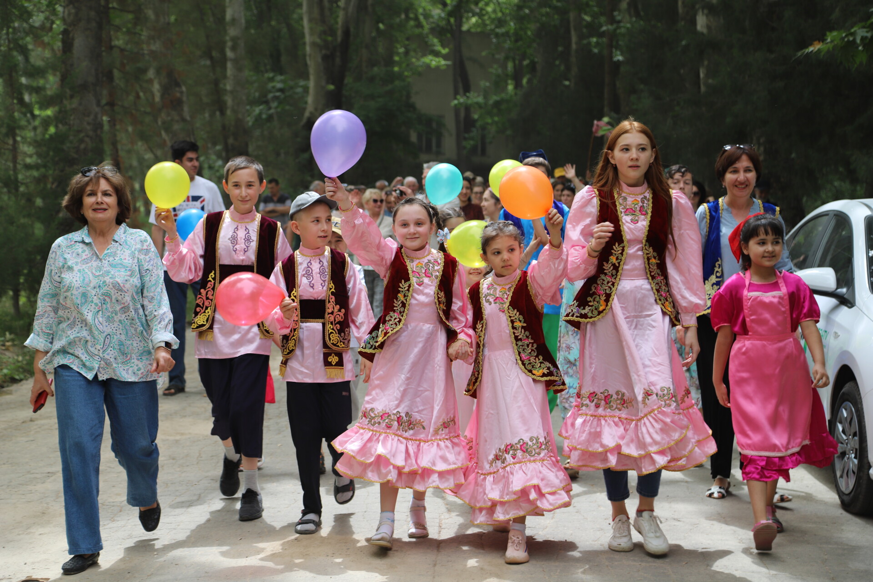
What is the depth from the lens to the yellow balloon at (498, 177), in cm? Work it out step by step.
Edges: (517, 160), (494, 193)
True size across the line of sight: about 28.3 cm
Apparent size = sqrt((517 - 494)^2 + (193 - 160)^2) = 40 px
Focal length: about 880 px
Distance from the camera = focal length * true size / apparent size = 880 * 28.3 / 40 = 622.6 cm
